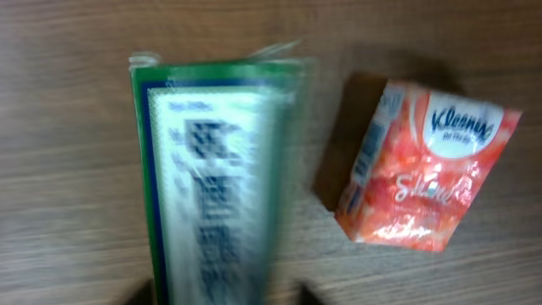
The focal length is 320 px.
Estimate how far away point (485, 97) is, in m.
0.156
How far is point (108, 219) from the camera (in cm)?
15.4
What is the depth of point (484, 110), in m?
0.126
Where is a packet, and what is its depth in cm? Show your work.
Pixel: (438, 133)
Opposite edges: (396, 244), (454, 95)
Size in the image = sqrt((454 - 396)^2 + (244 - 95)^2) = 160 px
Actual size ≈ 6.8 cm
Depth = focal length * actual size / size in the image = 320 * 6.8 / 160 = 13.6 cm
